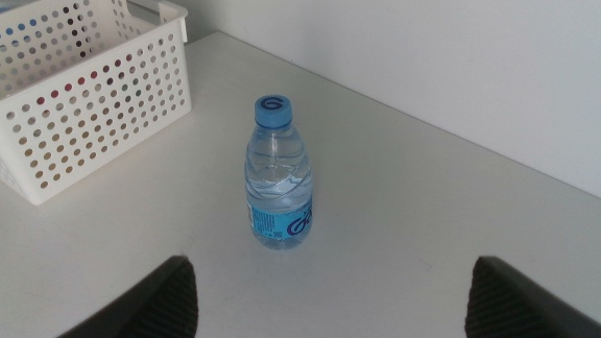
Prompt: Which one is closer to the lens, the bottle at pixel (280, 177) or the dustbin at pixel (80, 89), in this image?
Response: The bottle is closer.

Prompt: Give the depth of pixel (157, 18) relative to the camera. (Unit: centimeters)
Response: The depth is 64.5 cm.

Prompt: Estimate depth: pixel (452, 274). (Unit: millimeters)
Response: Depth: 476 mm.

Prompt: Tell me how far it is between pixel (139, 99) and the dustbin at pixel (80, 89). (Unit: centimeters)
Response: Best guess: 8.7 cm.

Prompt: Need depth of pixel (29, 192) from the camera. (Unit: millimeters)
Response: Around 526 mm.

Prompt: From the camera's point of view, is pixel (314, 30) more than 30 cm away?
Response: Yes.

